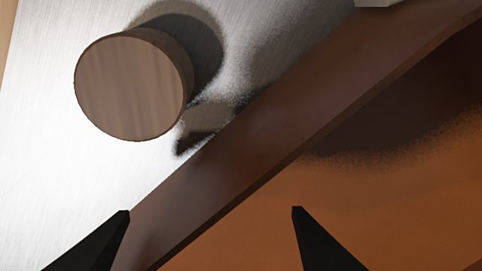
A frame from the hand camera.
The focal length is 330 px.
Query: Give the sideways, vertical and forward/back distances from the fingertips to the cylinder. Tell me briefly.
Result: Looks like 2.2 cm left, 4.5 cm up and 0.3 cm forward.
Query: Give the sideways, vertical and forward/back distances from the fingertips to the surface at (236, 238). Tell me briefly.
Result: Looks like 0.9 cm right, 3.2 cm down and 2.5 cm forward.
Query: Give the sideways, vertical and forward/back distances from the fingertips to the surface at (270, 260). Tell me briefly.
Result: Looks like 2.5 cm right, 4.5 cm down and 2.5 cm forward.
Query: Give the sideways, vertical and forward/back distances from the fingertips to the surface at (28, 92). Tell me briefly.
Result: Looks like 7.1 cm left, 3.6 cm up and 2.8 cm forward.
